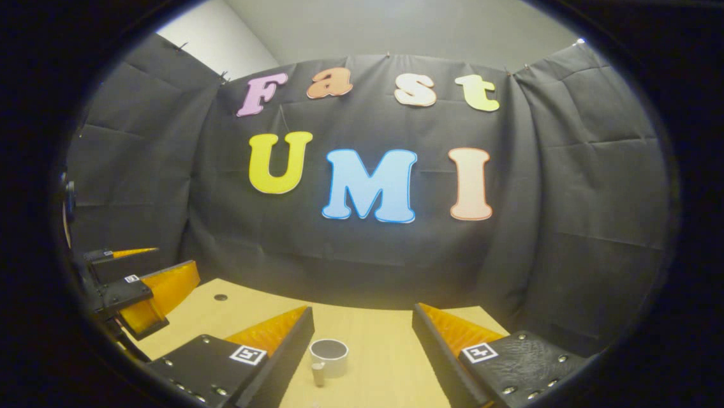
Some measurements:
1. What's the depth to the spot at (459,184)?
714 mm.
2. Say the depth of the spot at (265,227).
822 mm.
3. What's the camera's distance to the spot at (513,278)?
638 mm.
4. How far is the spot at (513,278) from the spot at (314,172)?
994 mm.
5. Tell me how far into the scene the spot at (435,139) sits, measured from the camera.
777 mm.
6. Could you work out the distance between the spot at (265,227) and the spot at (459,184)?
820 mm.
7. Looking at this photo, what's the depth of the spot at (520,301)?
613 mm.
